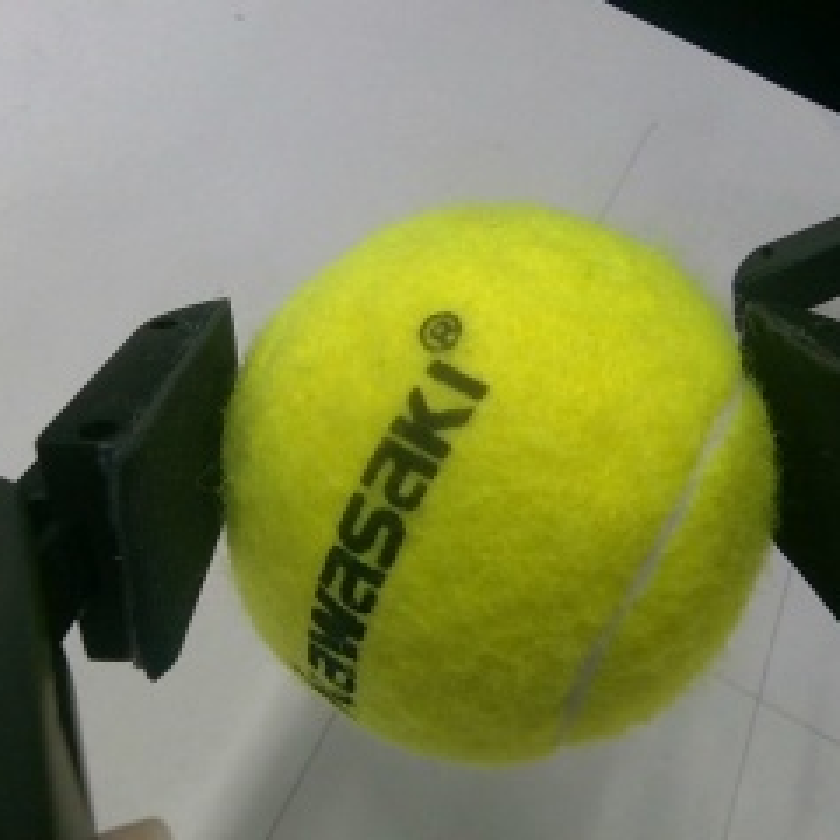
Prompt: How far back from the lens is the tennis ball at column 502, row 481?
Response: It's roughly 6.1 cm from the lens.

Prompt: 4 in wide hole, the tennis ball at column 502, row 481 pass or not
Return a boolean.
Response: True

